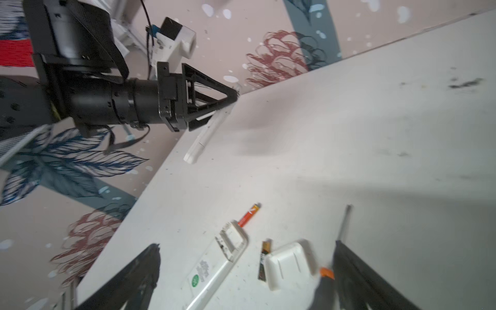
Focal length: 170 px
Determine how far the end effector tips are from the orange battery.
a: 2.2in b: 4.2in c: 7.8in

c

